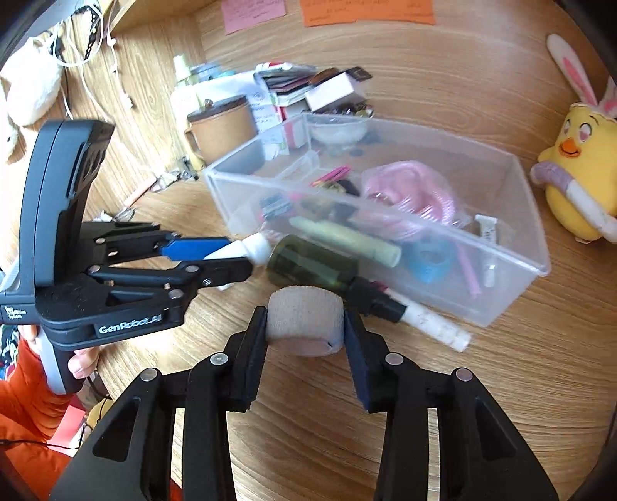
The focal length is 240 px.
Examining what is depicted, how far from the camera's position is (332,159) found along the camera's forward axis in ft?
0.95

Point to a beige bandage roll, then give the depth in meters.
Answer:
(305, 321), 0.101 meters

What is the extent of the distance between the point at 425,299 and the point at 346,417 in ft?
0.31

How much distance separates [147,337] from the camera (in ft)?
0.56

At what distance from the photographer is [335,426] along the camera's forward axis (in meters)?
0.11

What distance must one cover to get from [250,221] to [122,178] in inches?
13.41

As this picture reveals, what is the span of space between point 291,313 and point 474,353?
0.13 m

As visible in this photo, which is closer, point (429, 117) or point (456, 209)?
point (456, 209)

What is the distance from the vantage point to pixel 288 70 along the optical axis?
25.3 cm

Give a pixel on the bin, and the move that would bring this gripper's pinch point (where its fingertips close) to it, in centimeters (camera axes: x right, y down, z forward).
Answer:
(498, 304), offset (11.9, -0.6, -2.0)

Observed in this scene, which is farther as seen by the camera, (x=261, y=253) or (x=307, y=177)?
(x=307, y=177)

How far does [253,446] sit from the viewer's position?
0.11m

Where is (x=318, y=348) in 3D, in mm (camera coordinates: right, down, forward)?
(7, 44, 106)

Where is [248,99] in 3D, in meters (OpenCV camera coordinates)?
(-0.083, -0.233, 0.292)

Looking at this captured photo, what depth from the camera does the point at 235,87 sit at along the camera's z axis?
26.8cm

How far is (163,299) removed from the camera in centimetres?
9.9

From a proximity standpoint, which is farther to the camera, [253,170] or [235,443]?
[253,170]

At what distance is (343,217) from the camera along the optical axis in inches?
5.42

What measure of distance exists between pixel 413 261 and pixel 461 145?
154 mm
